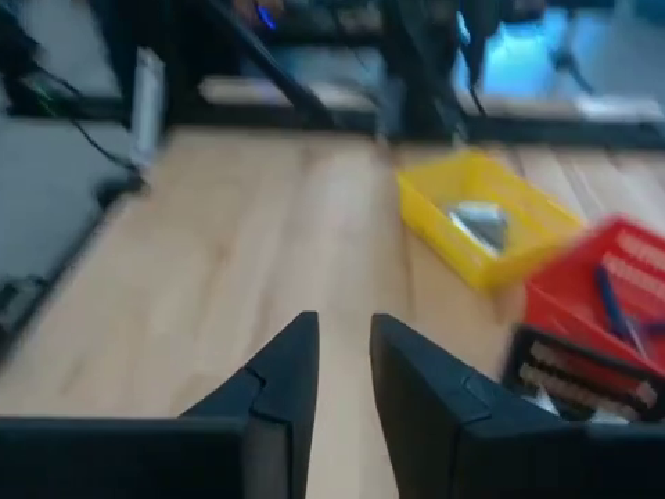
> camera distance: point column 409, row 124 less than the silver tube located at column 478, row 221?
No.
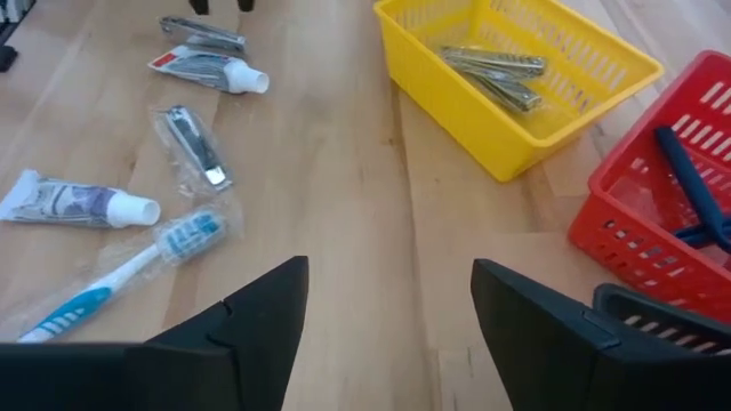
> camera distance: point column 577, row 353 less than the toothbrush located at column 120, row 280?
Yes.
